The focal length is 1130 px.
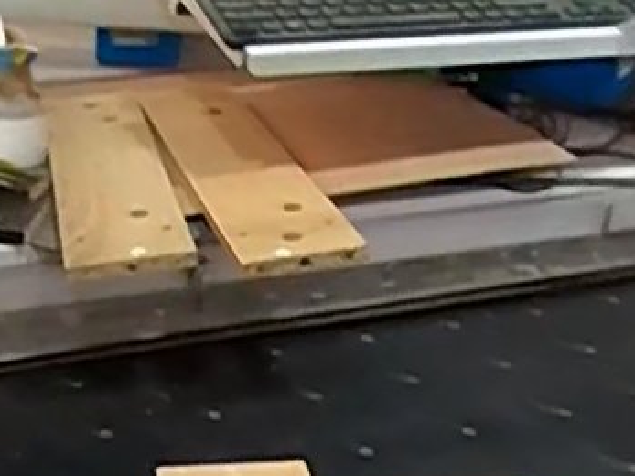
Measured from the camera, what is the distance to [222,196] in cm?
83.4

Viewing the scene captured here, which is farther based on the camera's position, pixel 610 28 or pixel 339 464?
pixel 610 28

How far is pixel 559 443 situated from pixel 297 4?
36.5cm

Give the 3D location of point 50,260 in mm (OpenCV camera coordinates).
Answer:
(-189, 17, 789)

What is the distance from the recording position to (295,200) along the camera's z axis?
821 millimetres

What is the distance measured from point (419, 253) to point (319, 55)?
192 millimetres

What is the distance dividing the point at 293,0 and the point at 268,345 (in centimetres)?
26.6

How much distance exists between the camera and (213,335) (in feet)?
2.871

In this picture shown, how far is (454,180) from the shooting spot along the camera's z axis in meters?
0.927

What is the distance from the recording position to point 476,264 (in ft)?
3.135

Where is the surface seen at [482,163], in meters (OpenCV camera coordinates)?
(0.131, -0.060, 0.940)

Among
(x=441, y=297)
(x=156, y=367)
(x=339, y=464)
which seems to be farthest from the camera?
(x=441, y=297)

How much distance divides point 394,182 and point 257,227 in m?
0.149

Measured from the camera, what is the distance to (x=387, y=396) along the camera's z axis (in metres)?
0.867

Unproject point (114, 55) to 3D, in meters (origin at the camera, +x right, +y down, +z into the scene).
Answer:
(-0.213, -0.192, 1.171)

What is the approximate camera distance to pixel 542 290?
102.5 centimetres

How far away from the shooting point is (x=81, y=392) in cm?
83.2

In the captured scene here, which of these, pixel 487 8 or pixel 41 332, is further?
pixel 487 8

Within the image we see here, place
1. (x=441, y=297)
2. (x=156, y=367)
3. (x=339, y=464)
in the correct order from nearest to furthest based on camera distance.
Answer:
1. (x=339, y=464)
2. (x=156, y=367)
3. (x=441, y=297)

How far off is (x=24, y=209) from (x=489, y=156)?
38.1 centimetres

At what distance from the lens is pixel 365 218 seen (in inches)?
35.03

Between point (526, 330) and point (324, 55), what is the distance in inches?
11.53
